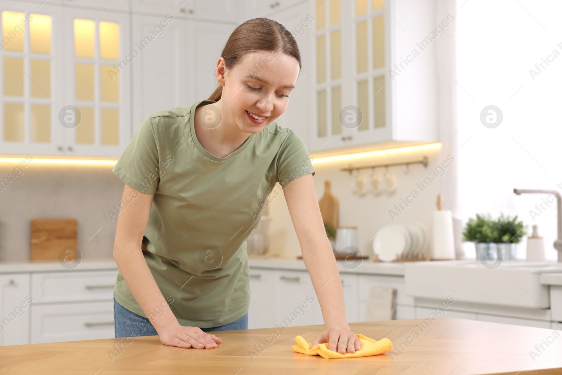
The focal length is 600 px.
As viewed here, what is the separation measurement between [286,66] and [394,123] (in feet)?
6.43

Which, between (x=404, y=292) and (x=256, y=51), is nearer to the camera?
(x=256, y=51)

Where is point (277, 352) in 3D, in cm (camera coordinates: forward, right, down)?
(102, -1, 28)

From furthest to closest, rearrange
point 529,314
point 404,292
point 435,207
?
1. point 435,207
2. point 404,292
3. point 529,314

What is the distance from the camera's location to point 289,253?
160 inches

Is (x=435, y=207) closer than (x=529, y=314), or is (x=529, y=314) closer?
(x=529, y=314)

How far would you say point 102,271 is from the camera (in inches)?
134

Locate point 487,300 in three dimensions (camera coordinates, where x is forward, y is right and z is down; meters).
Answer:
(2.16, 0.74, 0.41)

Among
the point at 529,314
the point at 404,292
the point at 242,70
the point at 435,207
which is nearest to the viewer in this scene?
the point at 242,70

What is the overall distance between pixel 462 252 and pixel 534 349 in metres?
2.04

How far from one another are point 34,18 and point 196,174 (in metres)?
2.80

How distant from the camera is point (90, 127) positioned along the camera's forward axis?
3.64 m

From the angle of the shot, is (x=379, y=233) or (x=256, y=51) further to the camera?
(x=379, y=233)

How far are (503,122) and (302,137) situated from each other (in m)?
1.18

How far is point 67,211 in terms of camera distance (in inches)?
155

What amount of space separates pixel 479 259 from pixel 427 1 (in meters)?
1.37

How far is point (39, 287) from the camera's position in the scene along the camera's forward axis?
3236 millimetres

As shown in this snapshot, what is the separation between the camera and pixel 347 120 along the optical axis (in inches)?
126

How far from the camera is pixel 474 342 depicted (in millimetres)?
1074

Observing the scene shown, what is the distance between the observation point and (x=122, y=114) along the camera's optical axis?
3.71 metres

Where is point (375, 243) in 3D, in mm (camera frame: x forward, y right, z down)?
(3102, 488, 289)

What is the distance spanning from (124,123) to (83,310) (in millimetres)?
1152

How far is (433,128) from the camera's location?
10.1ft
